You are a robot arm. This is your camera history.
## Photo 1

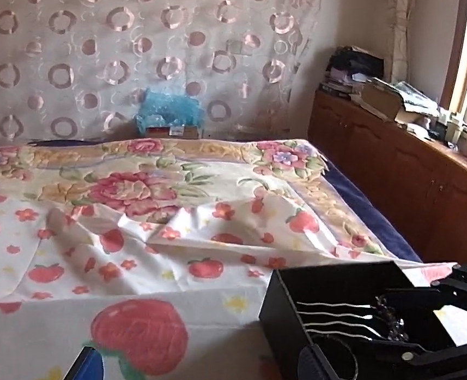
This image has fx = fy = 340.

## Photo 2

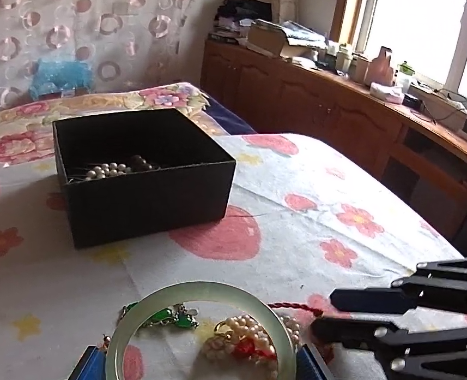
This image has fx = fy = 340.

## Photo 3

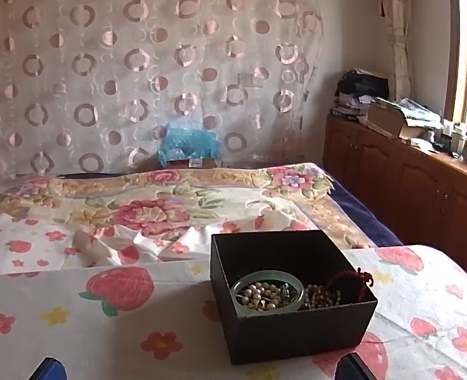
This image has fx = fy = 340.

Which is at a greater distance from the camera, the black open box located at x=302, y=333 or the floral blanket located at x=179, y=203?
The floral blanket.
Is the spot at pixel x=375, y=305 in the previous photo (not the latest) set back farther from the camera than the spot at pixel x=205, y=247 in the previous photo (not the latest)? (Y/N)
N.
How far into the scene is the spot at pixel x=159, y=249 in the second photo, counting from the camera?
Around 0.24 m.
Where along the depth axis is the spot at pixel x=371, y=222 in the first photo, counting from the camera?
Around 1.07 m.
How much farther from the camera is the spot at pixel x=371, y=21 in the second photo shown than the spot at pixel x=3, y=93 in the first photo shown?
0.25 m.
